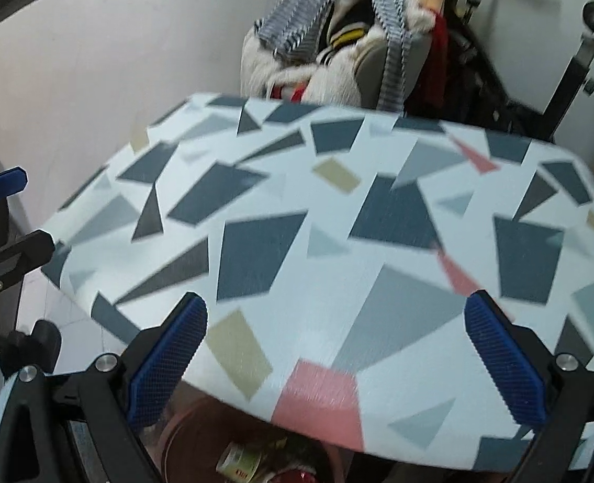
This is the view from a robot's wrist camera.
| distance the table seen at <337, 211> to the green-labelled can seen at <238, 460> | 45.2 cm |
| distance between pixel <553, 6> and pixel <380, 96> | 84.9 cm |
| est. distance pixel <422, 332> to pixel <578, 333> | 18.7 cm |
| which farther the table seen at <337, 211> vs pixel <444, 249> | the table seen at <337, 211> |
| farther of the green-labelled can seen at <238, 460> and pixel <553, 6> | pixel <553, 6> |
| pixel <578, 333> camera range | 24.1 cm |
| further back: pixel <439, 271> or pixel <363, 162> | pixel <363, 162> |
